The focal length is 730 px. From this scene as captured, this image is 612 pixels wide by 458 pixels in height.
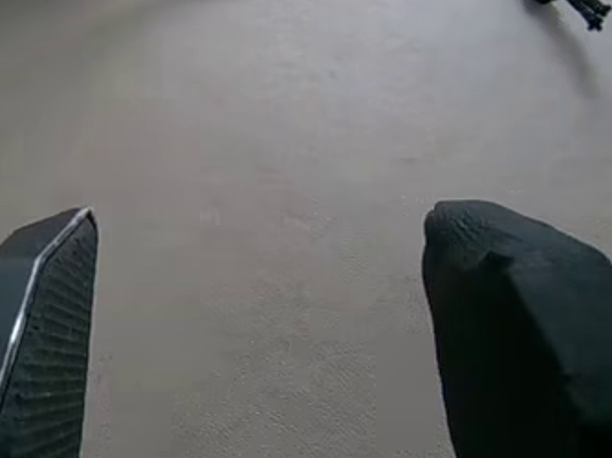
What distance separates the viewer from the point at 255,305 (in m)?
0.157

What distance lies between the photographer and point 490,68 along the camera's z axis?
19.9 cm

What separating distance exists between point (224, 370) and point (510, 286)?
0.086m

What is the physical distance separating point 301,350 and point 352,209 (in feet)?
0.123

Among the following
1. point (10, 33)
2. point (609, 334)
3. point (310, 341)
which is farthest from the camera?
point (10, 33)

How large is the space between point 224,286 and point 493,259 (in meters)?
0.089

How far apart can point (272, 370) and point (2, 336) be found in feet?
0.293

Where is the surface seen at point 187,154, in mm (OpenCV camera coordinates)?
(-30, -19, 181)

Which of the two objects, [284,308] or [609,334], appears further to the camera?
[284,308]

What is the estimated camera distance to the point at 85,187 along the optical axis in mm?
174

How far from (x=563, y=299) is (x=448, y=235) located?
0.074 feet

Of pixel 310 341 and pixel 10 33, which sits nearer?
pixel 310 341

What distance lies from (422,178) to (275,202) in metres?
0.035

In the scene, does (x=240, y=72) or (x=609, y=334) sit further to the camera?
(x=240, y=72)

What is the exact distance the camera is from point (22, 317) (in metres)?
0.066

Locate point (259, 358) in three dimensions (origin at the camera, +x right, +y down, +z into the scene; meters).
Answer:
(-0.010, 0.026, 0.150)

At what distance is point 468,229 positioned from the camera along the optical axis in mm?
90

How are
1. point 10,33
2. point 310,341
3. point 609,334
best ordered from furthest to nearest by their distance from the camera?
point 10,33, point 310,341, point 609,334

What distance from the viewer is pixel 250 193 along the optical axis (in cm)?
17.4

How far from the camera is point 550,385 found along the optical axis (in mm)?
67

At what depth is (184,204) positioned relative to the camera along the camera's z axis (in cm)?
17.2

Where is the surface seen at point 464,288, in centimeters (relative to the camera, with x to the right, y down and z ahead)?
(1.7, 0.7, 8.5)

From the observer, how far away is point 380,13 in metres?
0.212
